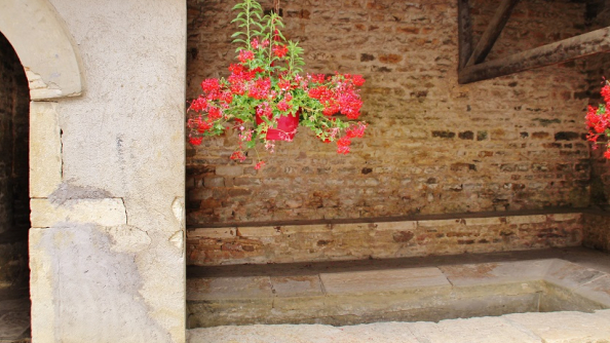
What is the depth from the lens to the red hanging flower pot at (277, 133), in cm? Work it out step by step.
Edge pixels: (256, 123), (298, 121)
Physical size across the view ≈ 22.6 cm
Size in pixels = √((298 - 256)² + (123 - 121)²) = 42 px
Focal length ≈ 470 px
Distance from the camera = focal length · physical size / size in pixels = 470 · 22.6 / 42 = 252.9 cm
